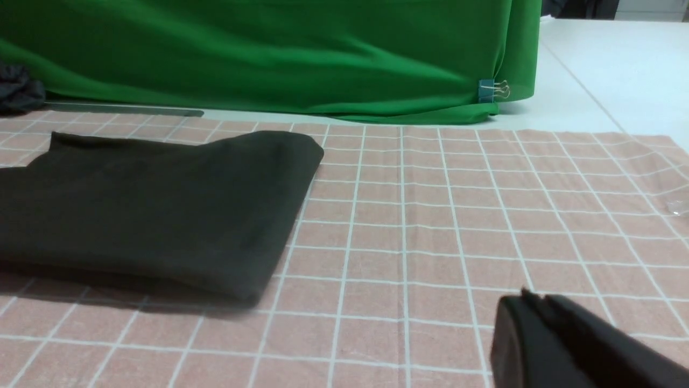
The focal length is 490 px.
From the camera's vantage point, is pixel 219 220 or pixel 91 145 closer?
pixel 219 220

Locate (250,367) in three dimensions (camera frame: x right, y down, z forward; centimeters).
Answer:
(-6.6, 10.5, 31.2)

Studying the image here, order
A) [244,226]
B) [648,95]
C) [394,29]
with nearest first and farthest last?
[244,226], [394,29], [648,95]

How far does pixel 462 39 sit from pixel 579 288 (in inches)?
14.59

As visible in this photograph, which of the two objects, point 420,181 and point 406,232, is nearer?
point 406,232

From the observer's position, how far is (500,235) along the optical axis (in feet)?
1.438

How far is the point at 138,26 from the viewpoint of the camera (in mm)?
650

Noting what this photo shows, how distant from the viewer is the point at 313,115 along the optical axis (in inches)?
26.81

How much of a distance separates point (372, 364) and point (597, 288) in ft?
0.626

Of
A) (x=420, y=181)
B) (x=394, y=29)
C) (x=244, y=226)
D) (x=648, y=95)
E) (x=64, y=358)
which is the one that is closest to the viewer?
(x=64, y=358)

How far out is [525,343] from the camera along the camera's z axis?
0.090 metres

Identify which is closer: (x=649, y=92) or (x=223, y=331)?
(x=223, y=331)

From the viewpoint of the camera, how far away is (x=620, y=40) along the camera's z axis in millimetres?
1039

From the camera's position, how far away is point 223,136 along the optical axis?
61.4 centimetres

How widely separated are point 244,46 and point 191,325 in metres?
0.433

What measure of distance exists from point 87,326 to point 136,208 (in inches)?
4.93

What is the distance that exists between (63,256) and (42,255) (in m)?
0.019

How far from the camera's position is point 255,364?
1.030 feet

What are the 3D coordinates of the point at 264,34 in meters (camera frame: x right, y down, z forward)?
(-0.119, -0.223, 0.648)

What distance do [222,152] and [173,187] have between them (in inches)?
2.50

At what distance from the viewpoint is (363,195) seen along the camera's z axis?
495 millimetres

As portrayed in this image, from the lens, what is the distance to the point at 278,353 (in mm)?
322

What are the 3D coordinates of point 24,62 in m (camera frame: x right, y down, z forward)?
(-0.462, -0.198, 0.686)
